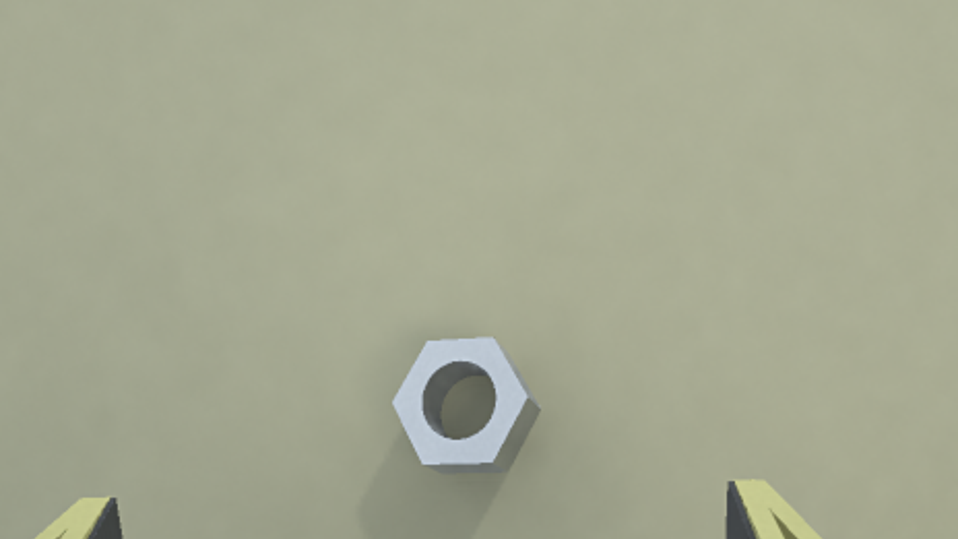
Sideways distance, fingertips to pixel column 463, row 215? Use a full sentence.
I need to move sideways to line up with pixel column 463, row 215, and the move is 4 mm right.
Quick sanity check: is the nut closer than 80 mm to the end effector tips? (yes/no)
Yes
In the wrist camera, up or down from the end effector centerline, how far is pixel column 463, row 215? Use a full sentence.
The up/down offset of pixel column 463, row 215 from the tool axis, in the tool frame, is 11 mm up.
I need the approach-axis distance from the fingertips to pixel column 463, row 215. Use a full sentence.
Looking down the gripper's axis, the fingertips are behind pixel column 463, row 215 by 70 mm.
